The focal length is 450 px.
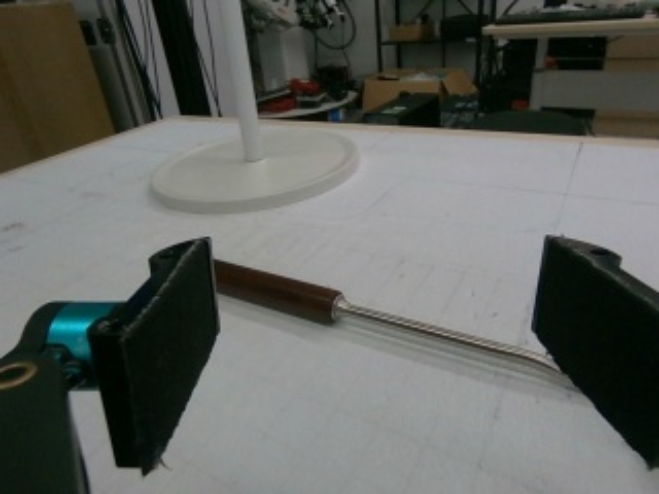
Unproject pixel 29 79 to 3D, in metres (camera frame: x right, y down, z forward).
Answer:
(-1.217, -0.682, 1.802)

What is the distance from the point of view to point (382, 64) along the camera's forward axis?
3.37 meters

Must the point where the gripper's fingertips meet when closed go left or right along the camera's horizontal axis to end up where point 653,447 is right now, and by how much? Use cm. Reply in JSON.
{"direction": "right", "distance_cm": 4.0}

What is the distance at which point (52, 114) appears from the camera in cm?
189.3

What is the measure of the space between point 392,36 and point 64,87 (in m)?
2.13

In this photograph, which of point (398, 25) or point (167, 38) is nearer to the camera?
point (167, 38)

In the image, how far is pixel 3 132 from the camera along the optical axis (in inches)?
69.22

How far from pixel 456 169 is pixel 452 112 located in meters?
1.53

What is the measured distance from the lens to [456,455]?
0.535 ft

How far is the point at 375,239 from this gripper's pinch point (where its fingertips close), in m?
0.20

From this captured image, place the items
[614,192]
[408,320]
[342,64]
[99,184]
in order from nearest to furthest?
[408,320] < [614,192] < [99,184] < [342,64]

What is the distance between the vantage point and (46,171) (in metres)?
0.54

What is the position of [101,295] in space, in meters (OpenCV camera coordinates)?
(-0.145, 0.031, 0.284)

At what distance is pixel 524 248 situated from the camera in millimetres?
280

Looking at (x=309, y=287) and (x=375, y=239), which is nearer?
(x=309, y=287)

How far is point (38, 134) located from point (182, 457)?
6.976 ft

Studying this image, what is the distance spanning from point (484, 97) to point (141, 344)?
3.19 metres

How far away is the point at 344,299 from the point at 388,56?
11.572ft

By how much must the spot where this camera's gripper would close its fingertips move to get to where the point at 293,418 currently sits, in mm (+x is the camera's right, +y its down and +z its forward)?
(-24, 65, 73)

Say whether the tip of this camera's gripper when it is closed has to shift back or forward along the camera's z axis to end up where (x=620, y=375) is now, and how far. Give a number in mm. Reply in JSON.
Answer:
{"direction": "back", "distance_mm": 38}

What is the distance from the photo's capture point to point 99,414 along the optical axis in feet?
0.65

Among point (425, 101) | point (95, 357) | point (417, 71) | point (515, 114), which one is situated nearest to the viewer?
point (95, 357)

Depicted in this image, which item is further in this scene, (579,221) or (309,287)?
(579,221)

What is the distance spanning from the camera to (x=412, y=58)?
331.0 cm

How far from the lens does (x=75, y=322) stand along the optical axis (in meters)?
0.07

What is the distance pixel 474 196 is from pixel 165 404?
0.32 metres

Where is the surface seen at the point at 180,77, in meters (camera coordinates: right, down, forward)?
(-0.477, -0.543, 1.423)
